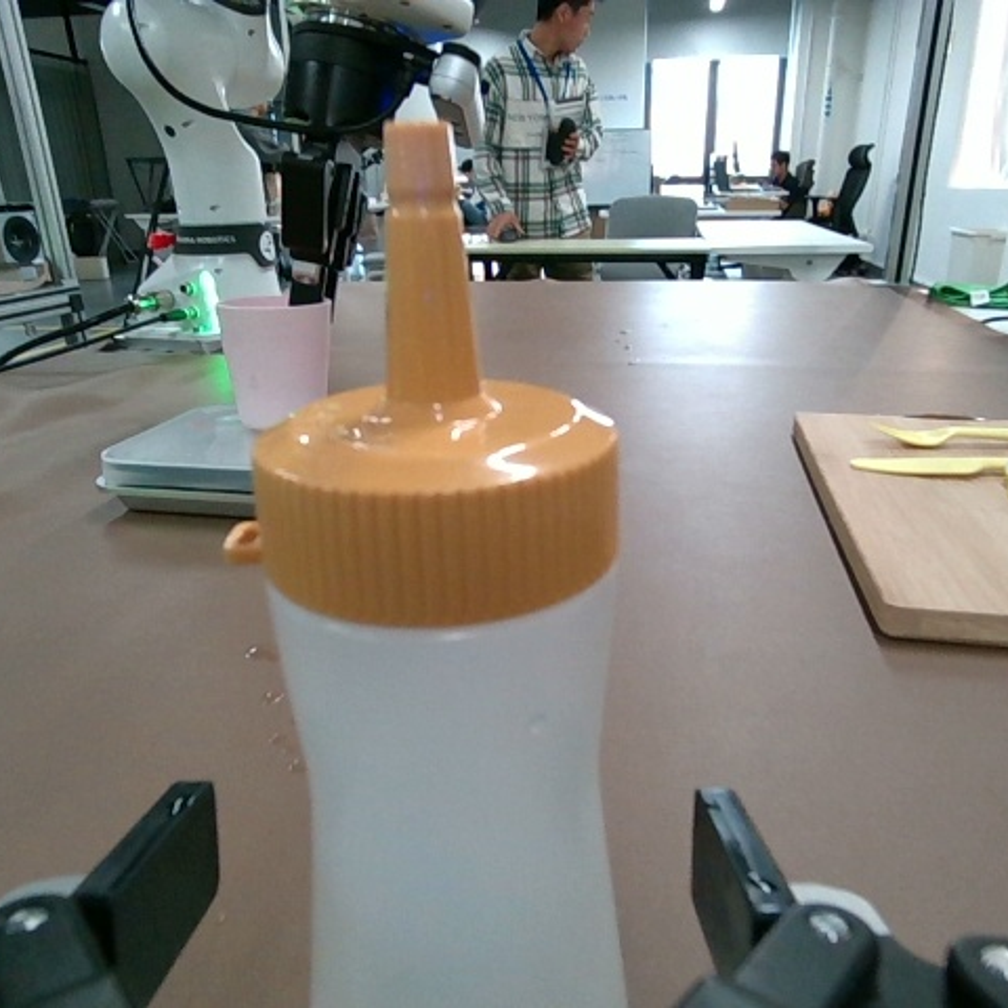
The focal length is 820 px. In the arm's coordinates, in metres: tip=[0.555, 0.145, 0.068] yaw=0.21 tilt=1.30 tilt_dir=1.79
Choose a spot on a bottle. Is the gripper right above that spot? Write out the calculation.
Bottle: at (433, 536)
Where the gripper would land: below the picture
Error right in the picture: about 0.003 m
Error up in the picture: about -0.040 m, after correcting for the viewing angle (in raw pixels, the point is above the landing spot)
Picture right, in the arm's axes = (cos(yaw), sin(yaw)) = (cos(0.21), sin(0.21)) = (0.978, 0.208)
Picture up, in the arm's axes = (-sin(yaw), cos(yaw)) = (-0.208, 0.978)
Move = error right * picture right + error up * picture up = 0.003 * (0.978, 0.208) + (-0.040) * (-0.208, 0.978) = (0.011, -0.038) m
Goal = tip + move = (0.555, 0.145) + (0.011, -0.038) = (0.566, 0.107) m
Length of the move = sqrt(0.011^2 + (-0.038)^2) = 0.040 m
Lined up (within 0.02 m)? 0.040 >= 0.02, so no
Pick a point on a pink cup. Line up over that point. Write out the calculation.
Pink cup: at (274, 341)
Where the gripper would land: below the picture
Error right in the picture: about -0.138 m
Error up in the picture: about 0.388 m
Picture right, in the arm's axes = (cos(yaw), sin(yaw)) = (cos(0.21), sin(0.21)) = (0.978, 0.208)
Picture up, in the arm's axes = (-sin(yaw), cos(yaw)) = (-0.208, 0.978)
Move = error right * picture right + error up * picture up = -0.138 * (0.978, 0.208) + 0.388 * (-0.208, 0.978) = (-0.216, 0.351) m
Goal = tip + move = (0.555, 0.145) + (-0.216, 0.351) = (0.339, 0.496) m
Length of the move = sqrt((-0.216)^2 + 0.351^2) = 0.412 m
Lined up to begin with (within 0.02 m)? 0.412 >= 0.02, so no
